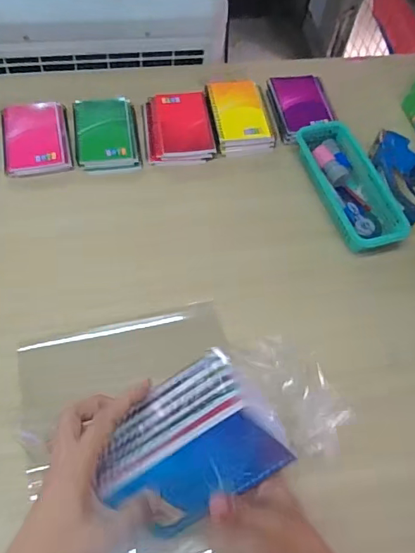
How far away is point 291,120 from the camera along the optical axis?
32.30 inches

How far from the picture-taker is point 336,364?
78.5 cm

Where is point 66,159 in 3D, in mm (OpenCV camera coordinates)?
(-220, -183, 748)

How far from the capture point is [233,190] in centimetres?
81.0

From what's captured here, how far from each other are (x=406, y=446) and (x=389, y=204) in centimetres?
34.9

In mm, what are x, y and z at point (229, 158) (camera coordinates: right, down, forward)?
(37, -196, 793)

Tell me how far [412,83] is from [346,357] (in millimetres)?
511

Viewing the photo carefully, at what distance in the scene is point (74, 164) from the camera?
74.6 cm

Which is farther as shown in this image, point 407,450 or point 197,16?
point 197,16

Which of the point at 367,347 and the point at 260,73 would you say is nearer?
the point at 367,347

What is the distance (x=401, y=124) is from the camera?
2.934 ft

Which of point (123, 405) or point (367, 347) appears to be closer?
point (123, 405)

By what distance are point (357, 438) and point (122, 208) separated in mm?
507

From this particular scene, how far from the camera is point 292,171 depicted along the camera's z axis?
0.809 meters

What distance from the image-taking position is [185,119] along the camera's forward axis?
0.778m

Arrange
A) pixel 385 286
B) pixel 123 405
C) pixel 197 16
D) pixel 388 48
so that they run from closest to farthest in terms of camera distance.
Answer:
pixel 123 405
pixel 385 286
pixel 197 16
pixel 388 48

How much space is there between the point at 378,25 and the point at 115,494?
2.169 m

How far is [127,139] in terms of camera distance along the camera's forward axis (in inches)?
30.08

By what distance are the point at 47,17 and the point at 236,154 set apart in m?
0.396

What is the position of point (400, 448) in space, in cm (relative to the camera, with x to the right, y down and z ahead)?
(27.6, 24.5, 72.0)

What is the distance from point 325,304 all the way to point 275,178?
22.3cm

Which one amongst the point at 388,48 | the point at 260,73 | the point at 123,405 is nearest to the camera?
the point at 123,405

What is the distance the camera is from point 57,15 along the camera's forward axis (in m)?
0.795
